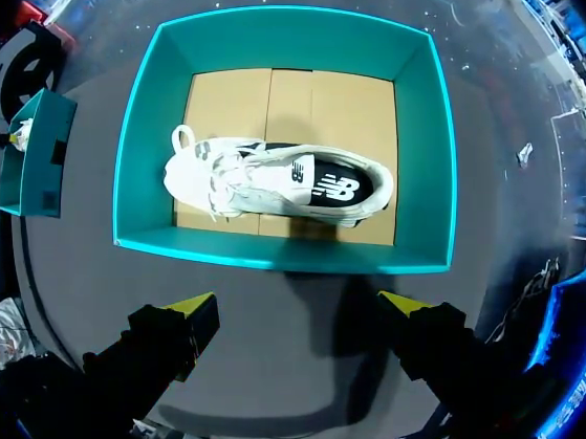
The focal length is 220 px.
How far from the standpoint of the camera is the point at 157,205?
27.7 cm

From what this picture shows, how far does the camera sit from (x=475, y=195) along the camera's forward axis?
12.74 inches

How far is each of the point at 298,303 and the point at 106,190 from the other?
0.424 metres

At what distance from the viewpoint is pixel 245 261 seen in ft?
0.617

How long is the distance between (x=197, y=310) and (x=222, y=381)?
0.395 metres

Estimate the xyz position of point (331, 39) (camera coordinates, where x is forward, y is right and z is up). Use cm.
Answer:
(22.9, 5.2, 24.9)

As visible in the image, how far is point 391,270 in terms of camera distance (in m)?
0.188

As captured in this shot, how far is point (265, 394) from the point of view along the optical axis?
1.114 feet

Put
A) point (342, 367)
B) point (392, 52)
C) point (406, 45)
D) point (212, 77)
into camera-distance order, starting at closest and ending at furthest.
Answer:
point (406, 45), point (392, 52), point (212, 77), point (342, 367)

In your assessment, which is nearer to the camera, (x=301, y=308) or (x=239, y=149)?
(x=239, y=149)

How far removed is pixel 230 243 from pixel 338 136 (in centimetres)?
21.9

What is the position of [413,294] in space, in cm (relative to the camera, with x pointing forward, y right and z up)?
(33.1, 20.9, -13.2)

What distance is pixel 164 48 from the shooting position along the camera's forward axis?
7.84 inches

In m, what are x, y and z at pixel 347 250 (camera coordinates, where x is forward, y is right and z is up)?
(0.255, 0.064, -0.037)

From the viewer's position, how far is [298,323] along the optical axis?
13.09 inches

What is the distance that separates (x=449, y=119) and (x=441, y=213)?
0.352ft

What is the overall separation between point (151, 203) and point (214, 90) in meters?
0.211

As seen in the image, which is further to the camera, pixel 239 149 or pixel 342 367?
pixel 342 367

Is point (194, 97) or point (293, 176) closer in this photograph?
point (293, 176)

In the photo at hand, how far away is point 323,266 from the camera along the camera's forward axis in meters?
0.189

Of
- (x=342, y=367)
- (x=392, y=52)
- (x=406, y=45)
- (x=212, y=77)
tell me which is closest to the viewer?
(x=406, y=45)

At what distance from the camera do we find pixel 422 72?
21.3cm

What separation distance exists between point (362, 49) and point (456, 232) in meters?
0.347
